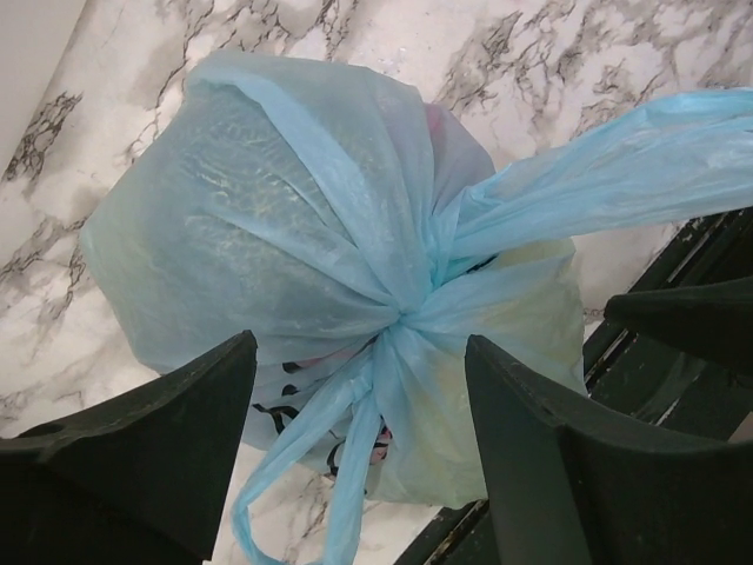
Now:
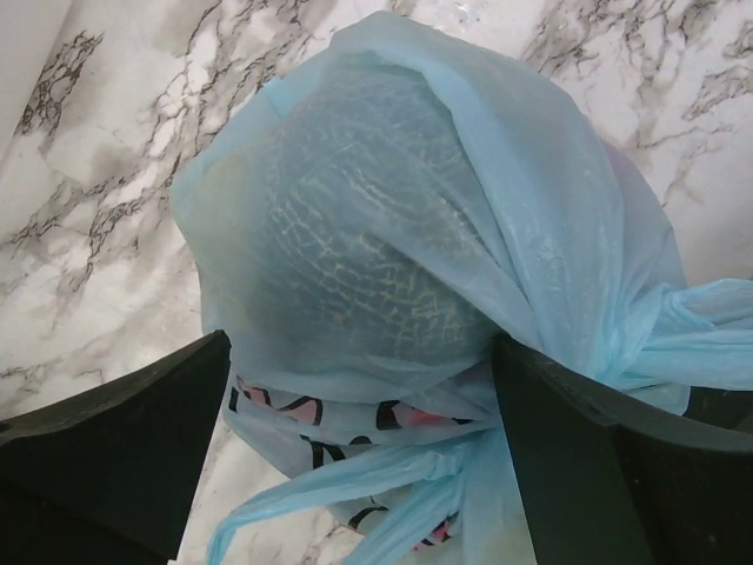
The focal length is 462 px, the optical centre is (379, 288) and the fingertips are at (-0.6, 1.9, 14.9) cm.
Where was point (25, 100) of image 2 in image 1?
[12, 151]
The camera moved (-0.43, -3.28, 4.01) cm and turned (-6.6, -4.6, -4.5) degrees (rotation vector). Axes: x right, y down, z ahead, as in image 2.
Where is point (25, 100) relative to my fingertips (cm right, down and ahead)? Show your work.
In image 1: (12, 151)
Lens distortion: small
With the camera's turn undone = (12, 151) rotated by (6.6, 4.6, 4.5) degrees = (68, 74)
Disparity in x = 68 - 25 = 43 px
Pixels from centre = 68 - 379 = -311 px
Depth = (focal length × move right - pixels from centre × move ahead) / disparity = (462 × (-0.43) - (-311) × 4.01) / 43 = (-198.66 - (-1247.11)) / 43 = 1048.45 / 43 = 24.4 cm
Right of the camera ≈ -19.0 cm
Down from the camera ≈ -10.0 cm
From the fingertips = (right, down, depth) - fingertips = (-19.0, -10.0, 24.4) - (-0.6, 1.9, 14.9) = (-18.4, -11.9, 9.5) cm
Between the fingers? no
